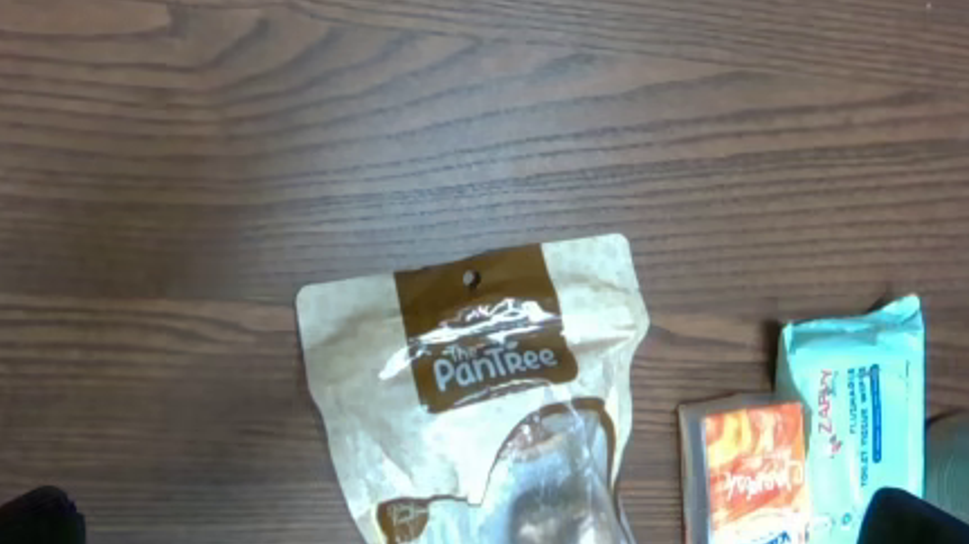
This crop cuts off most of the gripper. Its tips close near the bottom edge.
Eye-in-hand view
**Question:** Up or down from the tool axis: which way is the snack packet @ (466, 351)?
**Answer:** Down.

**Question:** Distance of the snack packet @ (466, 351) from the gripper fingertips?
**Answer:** Roughly 0.214 m.

